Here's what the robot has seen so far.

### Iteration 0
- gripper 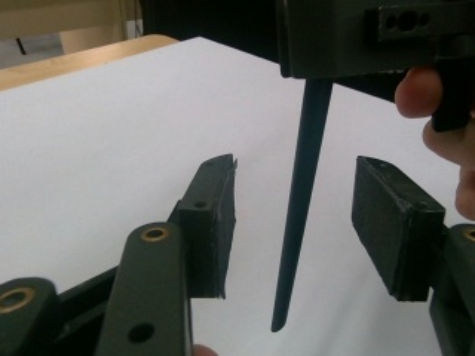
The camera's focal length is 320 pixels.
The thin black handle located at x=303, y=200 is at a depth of 9.2 centimetres.

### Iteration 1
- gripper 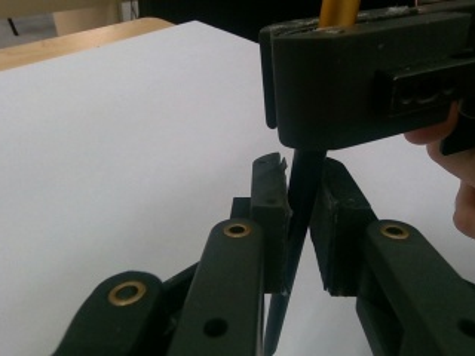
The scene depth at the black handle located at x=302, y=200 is 8.8 centimetres.
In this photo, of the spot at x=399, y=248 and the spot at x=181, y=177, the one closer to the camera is the spot at x=399, y=248.
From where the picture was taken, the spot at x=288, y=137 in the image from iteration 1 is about 7.5 centimetres away.

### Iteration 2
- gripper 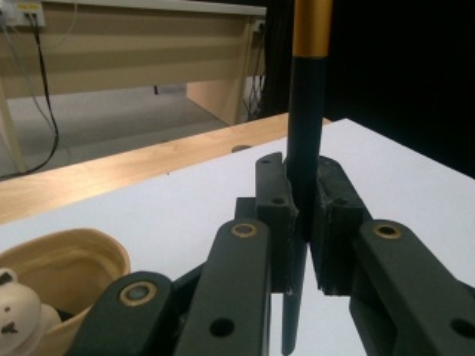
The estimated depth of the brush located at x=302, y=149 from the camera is 8.8 centimetres.
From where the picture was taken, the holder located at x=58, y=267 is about 20.7 centimetres away.
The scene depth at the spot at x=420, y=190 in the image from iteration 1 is 28.8 centimetres.

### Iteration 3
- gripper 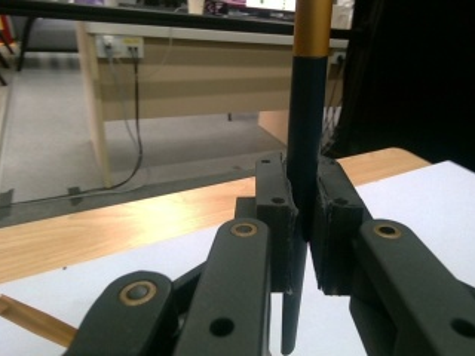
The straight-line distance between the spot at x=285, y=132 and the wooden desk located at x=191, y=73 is 86.1 centimetres.
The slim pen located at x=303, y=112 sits 8.4 centimetres from the camera.
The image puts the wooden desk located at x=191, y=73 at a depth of 146.6 centimetres.
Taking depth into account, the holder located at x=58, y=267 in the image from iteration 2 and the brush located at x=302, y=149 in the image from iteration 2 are 18.6 centimetres apart.
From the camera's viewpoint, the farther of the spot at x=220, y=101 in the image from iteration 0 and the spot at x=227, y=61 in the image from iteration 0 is the spot at x=227, y=61 in the image from iteration 0.

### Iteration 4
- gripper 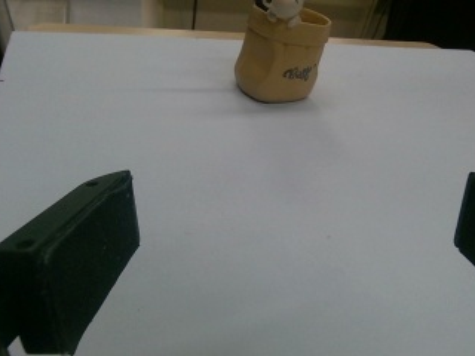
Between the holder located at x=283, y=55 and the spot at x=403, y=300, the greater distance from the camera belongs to the holder located at x=283, y=55.
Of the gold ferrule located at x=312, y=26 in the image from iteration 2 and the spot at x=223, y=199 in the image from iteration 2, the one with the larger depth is the spot at x=223, y=199 in the image from iteration 2.
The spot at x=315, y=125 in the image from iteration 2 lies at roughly 8.6 centimetres from the camera.
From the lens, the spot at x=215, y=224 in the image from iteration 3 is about 37.5 centimetres away.
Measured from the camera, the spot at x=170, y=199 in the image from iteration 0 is 26.0 centimetres away.
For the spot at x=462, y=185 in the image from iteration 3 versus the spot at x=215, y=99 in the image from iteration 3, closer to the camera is the spot at x=462, y=185 in the image from iteration 3.
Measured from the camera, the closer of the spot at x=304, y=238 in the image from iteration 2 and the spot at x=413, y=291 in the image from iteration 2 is the spot at x=413, y=291 in the image from iteration 2.
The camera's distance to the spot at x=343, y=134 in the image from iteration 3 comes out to 149.2 centimetres.
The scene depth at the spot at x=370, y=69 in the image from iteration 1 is 6.5 centimetres.
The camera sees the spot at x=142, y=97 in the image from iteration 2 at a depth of 233.8 centimetres.
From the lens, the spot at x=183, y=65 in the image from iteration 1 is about 42.3 centimetres away.
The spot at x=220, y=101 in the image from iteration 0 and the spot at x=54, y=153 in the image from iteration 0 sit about 18.8 centimetres from each other.
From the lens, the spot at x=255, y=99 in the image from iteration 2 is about 195.1 centimetres away.
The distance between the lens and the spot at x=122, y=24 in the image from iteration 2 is 138.7 centimetres.
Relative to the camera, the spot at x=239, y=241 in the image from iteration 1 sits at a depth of 6.8 centimetres.
